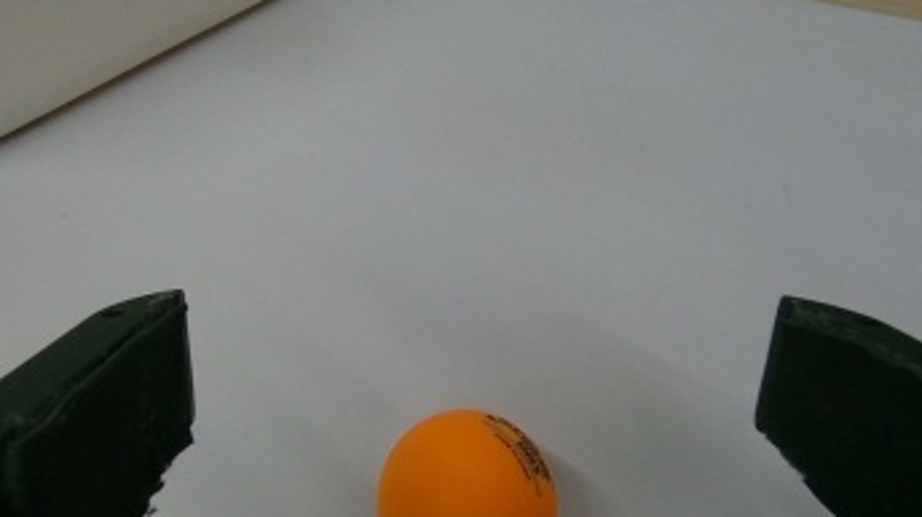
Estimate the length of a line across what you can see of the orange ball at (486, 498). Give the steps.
True size ≈ 3.8 cm
Endpoints: (379, 498), (556, 498)
Size in the image = 556 − 379 = 177 px
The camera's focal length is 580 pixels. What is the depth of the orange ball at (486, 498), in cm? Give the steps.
Depth = focal length × true size ÷ size in the image = 580 × 3.8 ÷ 177 = 12.5 cm
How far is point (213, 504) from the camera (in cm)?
15.5
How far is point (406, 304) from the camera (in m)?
0.193
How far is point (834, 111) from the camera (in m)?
0.237
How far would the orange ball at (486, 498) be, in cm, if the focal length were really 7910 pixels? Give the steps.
Depth = focal length × true size ÷ size in the image = 7910 × 3.8 ÷ 177 = 169.8 cm
